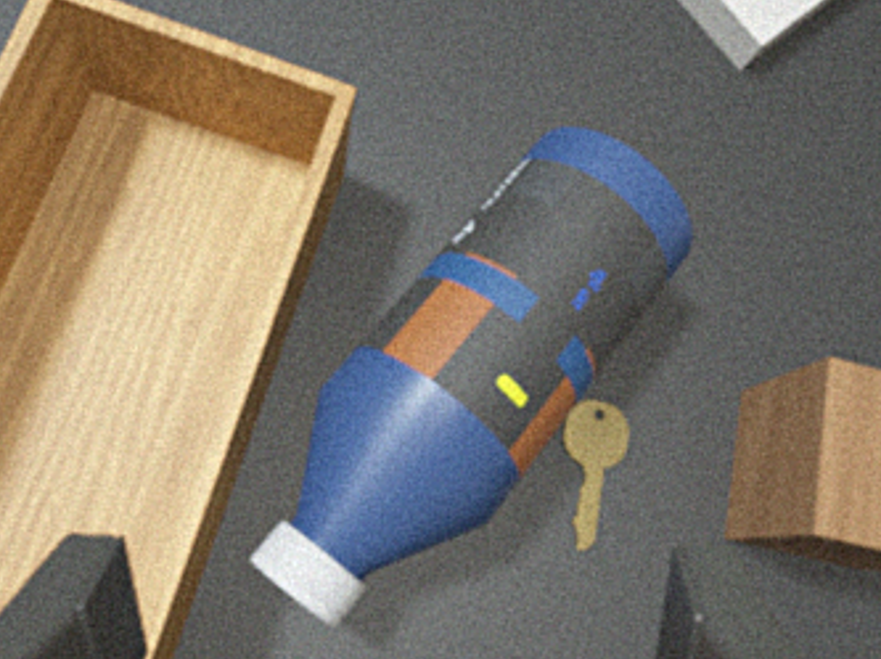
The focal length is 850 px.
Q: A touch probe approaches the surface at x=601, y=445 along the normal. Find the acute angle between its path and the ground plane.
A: 90 degrees.
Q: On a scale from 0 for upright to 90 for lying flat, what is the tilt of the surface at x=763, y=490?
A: 0 degrees.
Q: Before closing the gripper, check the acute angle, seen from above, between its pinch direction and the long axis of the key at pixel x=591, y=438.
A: 81 degrees.
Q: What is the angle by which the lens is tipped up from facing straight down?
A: 18 degrees.
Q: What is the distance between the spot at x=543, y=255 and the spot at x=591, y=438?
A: 8.0 cm.
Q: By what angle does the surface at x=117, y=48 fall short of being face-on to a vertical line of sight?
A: 90 degrees.
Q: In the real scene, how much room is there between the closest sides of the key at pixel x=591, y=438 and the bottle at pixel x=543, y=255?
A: 1.4 cm.
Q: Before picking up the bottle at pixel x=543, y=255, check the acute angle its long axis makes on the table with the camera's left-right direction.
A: 52 degrees.
